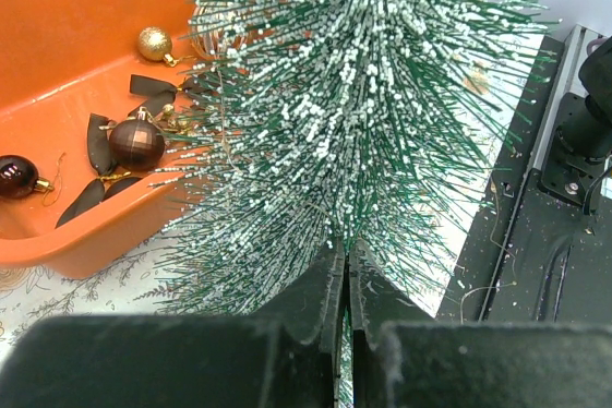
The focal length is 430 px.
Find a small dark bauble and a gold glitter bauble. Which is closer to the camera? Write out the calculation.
Small dark bauble: pixel (136, 143), depth ≈ 38.5 cm
Gold glitter bauble: pixel (154, 39), depth ≈ 48.2 cm
Compare the depths: 38.5 < 48.2
Answer: small dark bauble
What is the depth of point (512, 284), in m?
0.41
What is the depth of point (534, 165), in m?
0.52
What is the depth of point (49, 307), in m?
0.34
